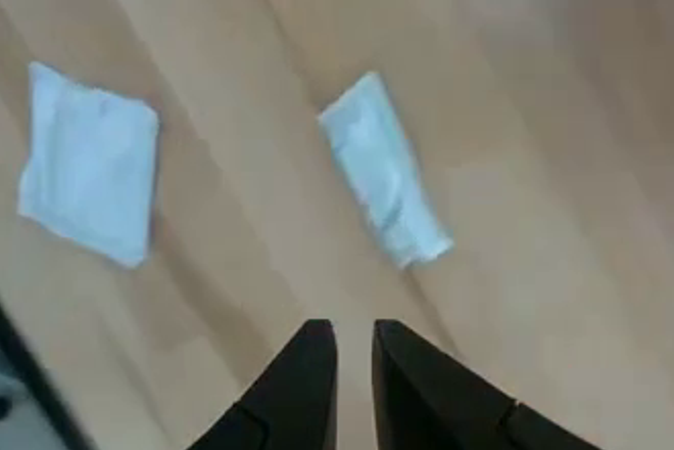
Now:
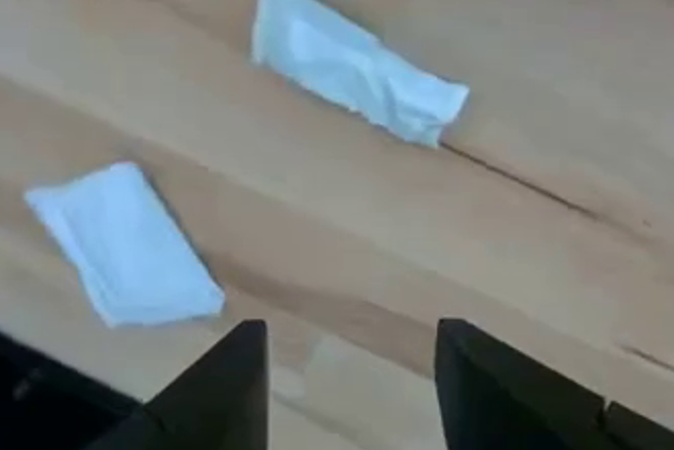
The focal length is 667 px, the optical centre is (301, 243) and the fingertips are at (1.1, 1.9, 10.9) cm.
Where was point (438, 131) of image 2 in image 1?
[410, 259]
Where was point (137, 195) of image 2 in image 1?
[136, 135]
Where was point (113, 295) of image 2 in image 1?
[47, 196]
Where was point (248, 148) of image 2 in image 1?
[257, 167]
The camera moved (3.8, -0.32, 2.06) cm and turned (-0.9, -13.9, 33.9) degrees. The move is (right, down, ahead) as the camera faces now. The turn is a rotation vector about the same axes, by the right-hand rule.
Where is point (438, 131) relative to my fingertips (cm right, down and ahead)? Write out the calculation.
Same point in image 1: (410, 259)
Lens distortion: small
Without the rotation = (410, 259) rotated by (0.9, 13.9, -33.9) degrees = (563, 133)
Parallax in x = 563 − 438 = 125 px
Pixels from centre = 563 − 301 = 262 px
Depth = (focal length × move right − pixels from centre × move ahead) / parallax = (667 × 3.8 − 262 × 2.06) / 125 = (2534.6 − 539.72) / 125 = 1994.88 / 125 = 16.0 cm
Right of the camera = (x − centre x) × depth / focal length = (438 − 301) × 16.0 / 667 = 3.3 cm
Down from the camera = (y − centre y) × depth / focal length = (131 − 243) × 16.0 / 667 = -2.7 cm
From the fingertips = (right, down, depth) − fingertips = (3.3, -2.7, 16.0) − (1.1, 1.9, 10.9) = (2.2, -4.6, 5.1) cm
Between the fingers? no
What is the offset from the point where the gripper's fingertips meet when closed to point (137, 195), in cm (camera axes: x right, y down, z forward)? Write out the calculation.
Same point in image 1: (136, 135)
Lens distortion: small
Without the rotation = (136, 135) rotated by (0.9, 13.9, -33.9) degrees = (258, 190)
Parallax in x = 258 − 137 = 121 px
Pixels from centre = 258 − 301 = -43 px
Depth = (focal length × move right − pixels from centre × move ahead) / parallax = (667 × 3.8 − (-43) × 2.06) / 121 = (2534.6 − (-88.58)) / 121 = 2623.18 / 121 = 21.7 cm
Right of the camera = (x − centre x) × depth / focal length = (137 − 301) × 21.7 / 667 = -5.3 cm
Down from the camera = (y − centre y) × depth / focal length = (195 − 243) × 21.7 / 667 = -1.6 cm
From the fingertips = (right, down, depth) − fingertips = (-5.3, -1.6, 21.7) − (1.1, 1.9, 10.9) = (-6.4, -3.5, 10.8) cm
Between the fingers? no
